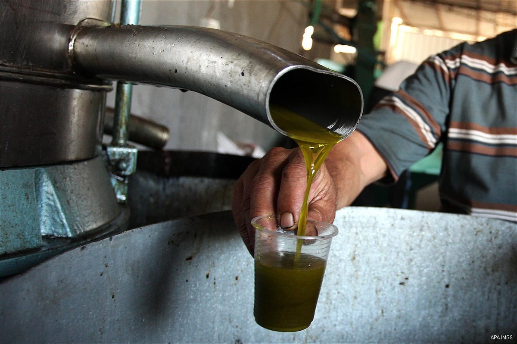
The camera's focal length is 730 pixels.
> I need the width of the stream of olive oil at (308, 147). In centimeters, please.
3.5
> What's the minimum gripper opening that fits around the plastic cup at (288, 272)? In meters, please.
0.057
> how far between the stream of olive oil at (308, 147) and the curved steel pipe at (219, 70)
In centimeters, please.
14.1
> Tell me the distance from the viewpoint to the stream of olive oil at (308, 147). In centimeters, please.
61.8
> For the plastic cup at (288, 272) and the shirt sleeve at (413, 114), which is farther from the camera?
shirt sleeve
